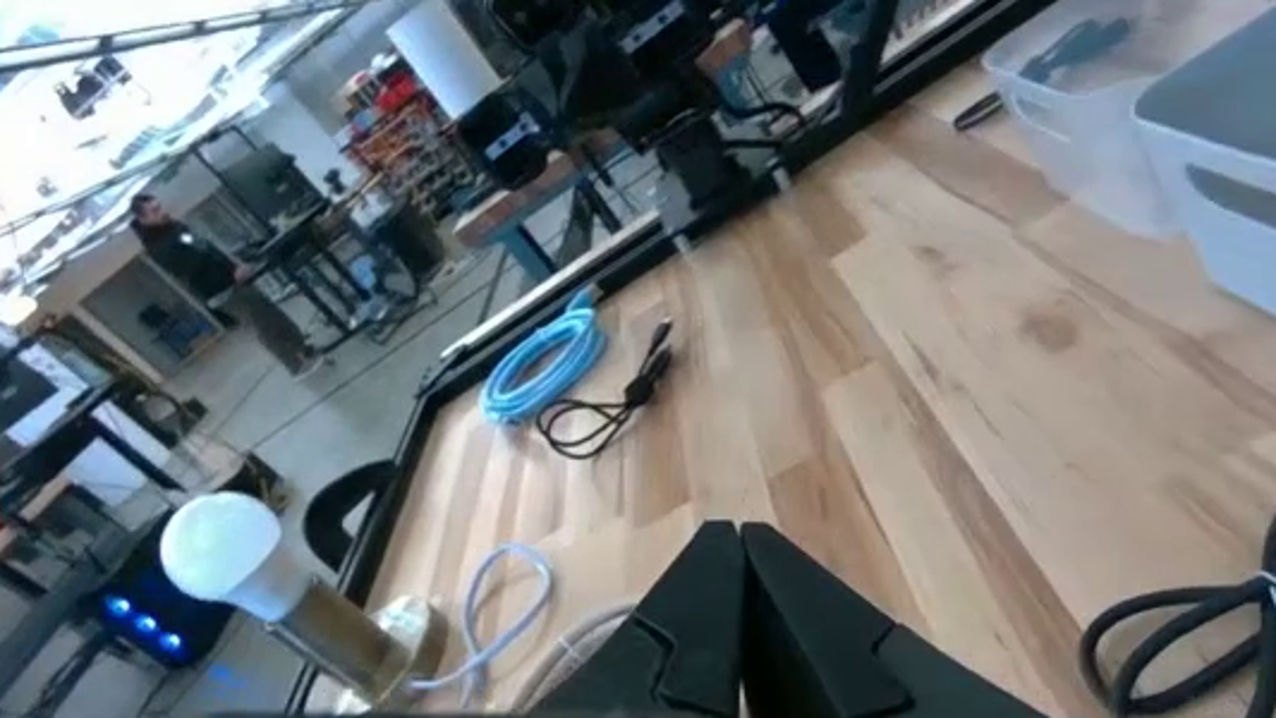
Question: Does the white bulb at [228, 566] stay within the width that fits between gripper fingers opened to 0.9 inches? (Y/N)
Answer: N.

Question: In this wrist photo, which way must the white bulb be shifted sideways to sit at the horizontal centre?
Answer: Right.

